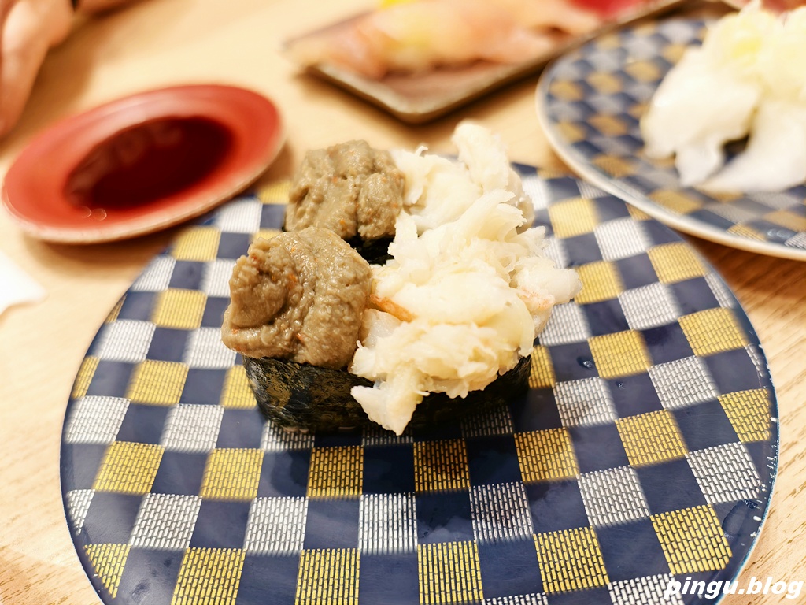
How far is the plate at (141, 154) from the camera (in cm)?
20.0
